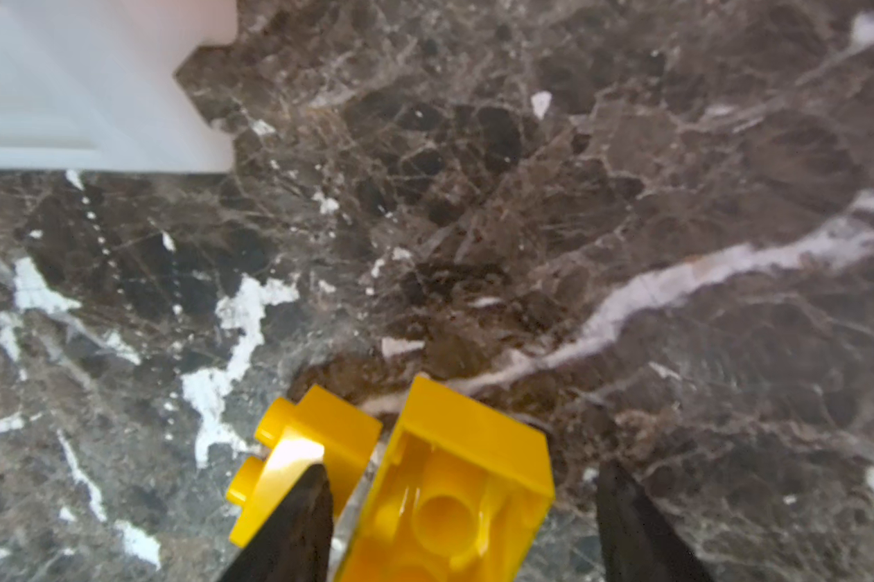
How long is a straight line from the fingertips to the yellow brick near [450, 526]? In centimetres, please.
Something like 0.6 cm.

